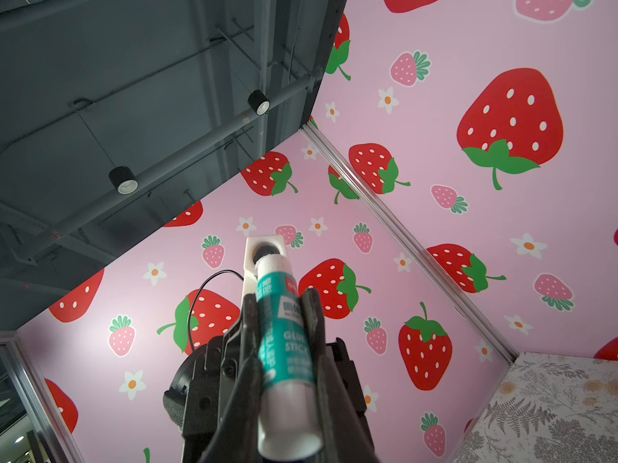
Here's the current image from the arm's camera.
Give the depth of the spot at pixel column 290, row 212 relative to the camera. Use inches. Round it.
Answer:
33 in
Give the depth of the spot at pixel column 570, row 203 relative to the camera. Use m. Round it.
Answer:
0.50 m
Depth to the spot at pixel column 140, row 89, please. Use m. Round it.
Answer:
2.29 m
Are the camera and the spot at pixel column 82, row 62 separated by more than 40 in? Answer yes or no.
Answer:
yes
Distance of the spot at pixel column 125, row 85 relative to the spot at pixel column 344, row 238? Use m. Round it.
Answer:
2.49 m
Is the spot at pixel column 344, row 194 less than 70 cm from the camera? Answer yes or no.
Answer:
no
